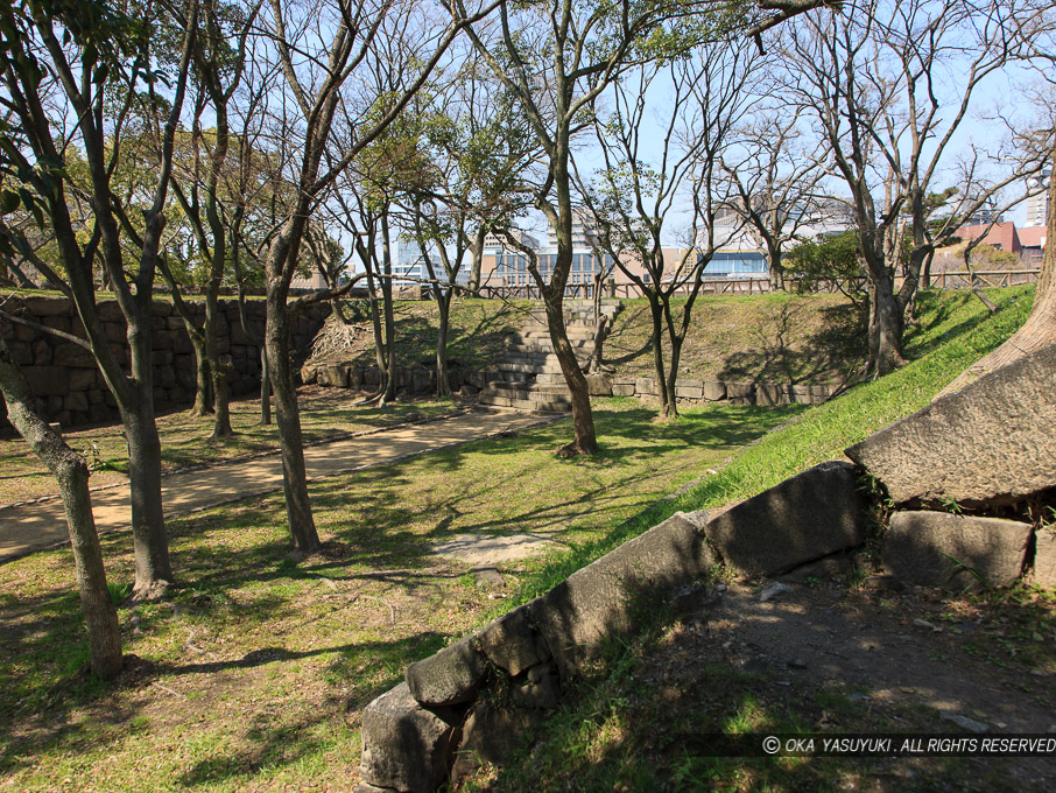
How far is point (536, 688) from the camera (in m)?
2.986
